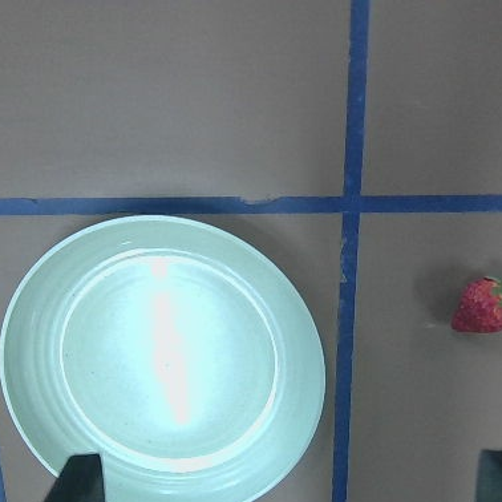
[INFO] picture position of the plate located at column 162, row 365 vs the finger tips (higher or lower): higher
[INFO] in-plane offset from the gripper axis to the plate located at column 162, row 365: 6.7 centimetres to the left and 3.8 centimetres down
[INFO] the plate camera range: 38.7 centimetres
